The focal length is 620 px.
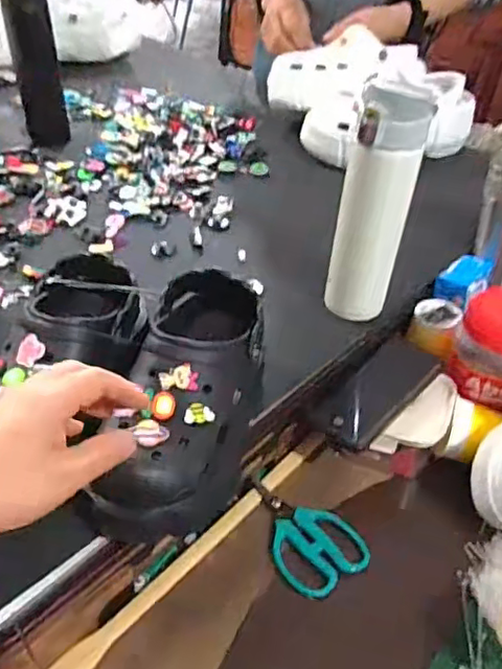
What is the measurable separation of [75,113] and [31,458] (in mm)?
868

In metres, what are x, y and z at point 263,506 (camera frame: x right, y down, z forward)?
(0.012, 0.173, 0.605)

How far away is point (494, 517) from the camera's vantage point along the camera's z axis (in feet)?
1.830

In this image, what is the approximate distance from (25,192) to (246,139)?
345mm

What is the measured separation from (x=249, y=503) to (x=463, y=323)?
29.4 centimetres

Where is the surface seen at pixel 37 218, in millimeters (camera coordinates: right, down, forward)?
(-273, -142, 809)

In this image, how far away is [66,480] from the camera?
32.7cm

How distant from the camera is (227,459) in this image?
48.1cm

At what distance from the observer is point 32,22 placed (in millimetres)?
888

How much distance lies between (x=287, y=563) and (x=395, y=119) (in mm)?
399

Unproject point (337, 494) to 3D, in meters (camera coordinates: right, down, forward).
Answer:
(0.089, 0.168, 0.631)

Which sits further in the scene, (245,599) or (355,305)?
(355,305)

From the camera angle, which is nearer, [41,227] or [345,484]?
[345,484]

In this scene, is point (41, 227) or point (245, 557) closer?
point (245, 557)

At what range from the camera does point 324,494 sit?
0.631 metres

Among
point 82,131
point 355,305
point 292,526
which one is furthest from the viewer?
point 82,131

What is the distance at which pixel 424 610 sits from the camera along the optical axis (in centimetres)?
52.4

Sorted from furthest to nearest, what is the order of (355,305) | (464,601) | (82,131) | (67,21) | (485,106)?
(485,106), (67,21), (82,131), (355,305), (464,601)

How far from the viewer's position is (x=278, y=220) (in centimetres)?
98.0

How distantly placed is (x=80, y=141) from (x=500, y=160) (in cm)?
59.4

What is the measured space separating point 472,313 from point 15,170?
25.15 inches

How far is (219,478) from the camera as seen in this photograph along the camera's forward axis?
47.3cm

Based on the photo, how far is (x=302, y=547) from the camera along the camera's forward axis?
22.48 inches
